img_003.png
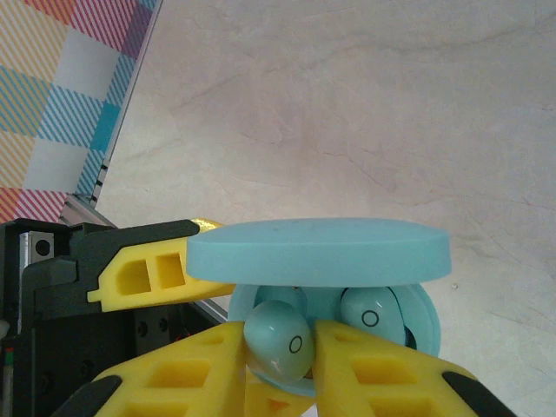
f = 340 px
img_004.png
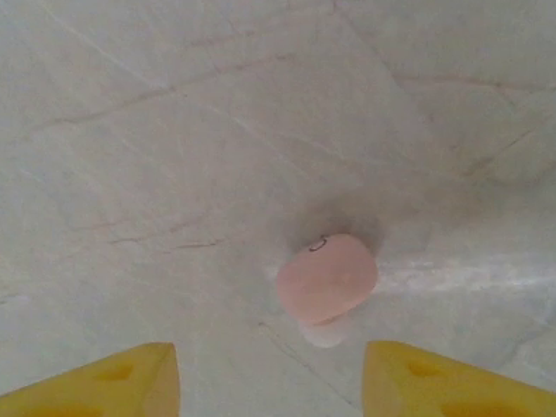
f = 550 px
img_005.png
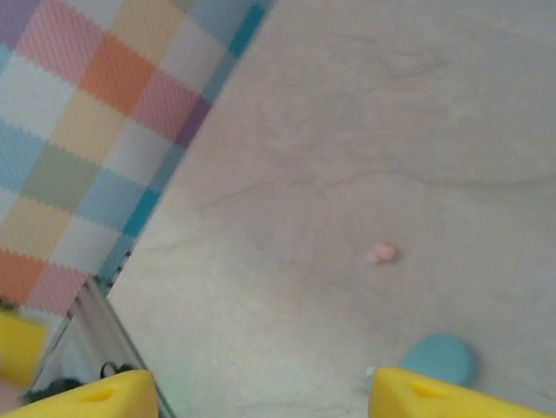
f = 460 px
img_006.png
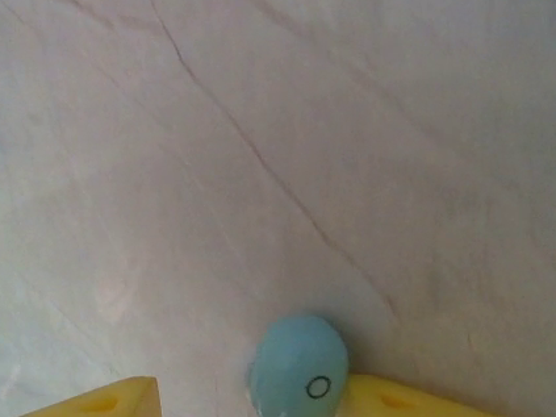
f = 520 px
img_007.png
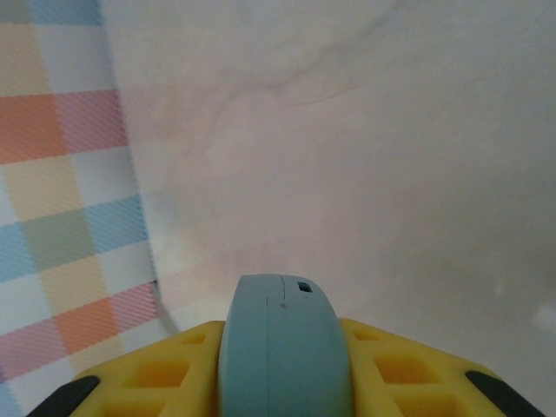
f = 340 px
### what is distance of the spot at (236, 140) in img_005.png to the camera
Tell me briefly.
The spot at (236, 140) in img_005.png sits 61.3cm from the camera.

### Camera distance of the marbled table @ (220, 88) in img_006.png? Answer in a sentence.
The estimated depth of the marbled table @ (220, 88) in img_006.png from the camera is 8.5cm.

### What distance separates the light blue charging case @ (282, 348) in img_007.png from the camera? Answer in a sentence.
The camera sees the light blue charging case @ (282, 348) in img_007.png at a depth of 6.8cm.

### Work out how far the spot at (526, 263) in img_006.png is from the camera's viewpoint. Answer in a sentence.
Looking through the camera, the spot at (526, 263) in img_006.png is about 7.1cm away.

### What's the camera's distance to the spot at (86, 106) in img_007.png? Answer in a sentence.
Relative to the camera, the spot at (86, 106) in img_007.png sits at a depth of 50.7cm.

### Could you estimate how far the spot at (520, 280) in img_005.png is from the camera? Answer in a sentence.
In camera coordinates, the spot at (520, 280) in img_005.png has a depth of 33.3cm.

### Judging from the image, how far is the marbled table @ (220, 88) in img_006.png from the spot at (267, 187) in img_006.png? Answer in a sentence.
In the real scene, the marbled table @ (220, 88) in img_006.png and the spot at (267, 187) in img_006.png are separated by 1.8cm, point to point.

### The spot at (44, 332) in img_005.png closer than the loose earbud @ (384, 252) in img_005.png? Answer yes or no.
Yes.

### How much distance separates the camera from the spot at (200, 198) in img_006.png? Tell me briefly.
The depth of the spot at (200, 198) in img_006.png is 9.6cm.

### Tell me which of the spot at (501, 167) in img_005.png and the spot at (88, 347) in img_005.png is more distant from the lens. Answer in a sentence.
Seen from the camera, of the spot at (501, 167) in img_005.png and the spot at (88, 347) in img_005.png the further one is the spot at (88, 347) in img_005.png.

